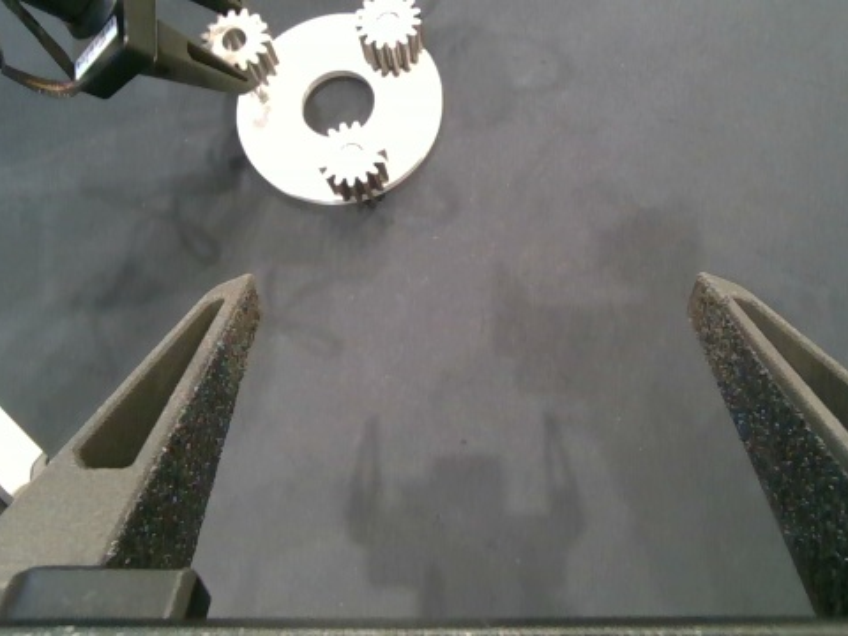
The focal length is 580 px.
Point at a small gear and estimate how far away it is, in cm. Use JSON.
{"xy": [391, 46], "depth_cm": 34.9}
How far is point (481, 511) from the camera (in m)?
0.320
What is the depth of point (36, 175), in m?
0.395
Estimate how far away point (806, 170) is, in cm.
34.5
